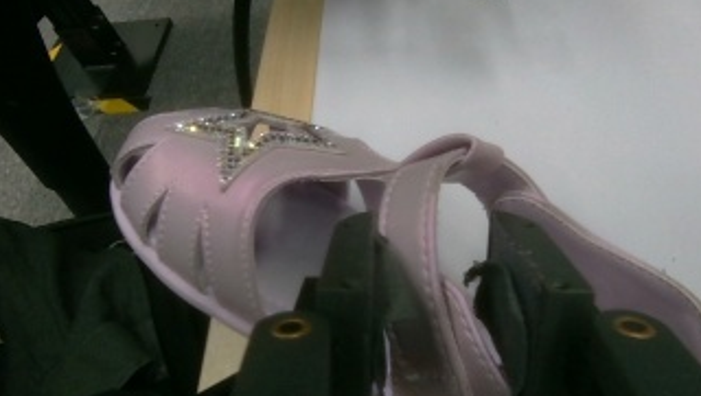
Find the distance between point <318, 22> and the camera. In cm, please. A rough figure will do.
27 cm.

Find the distance between point <443, 211> and the camera. In cm, please. A rough figure will do.
18 cm.

Find the distance between point <93, 329> and the camera. In cm, please. A rough figure will do.
29 cm.

Find the distance between point <38, 200> and the camera. In cm, please. A rough figure will do.
119 cm.

Find the distance between point <667, 16> and the camera. In cm, please. A rough figure will do.
22 cm.

Find the distance between point <12, 206> and the camera. In cm, please. A rough figure will do.
119 cm.

Has point <121, 331> got more than 37 cm of space between it and the camera?
No.

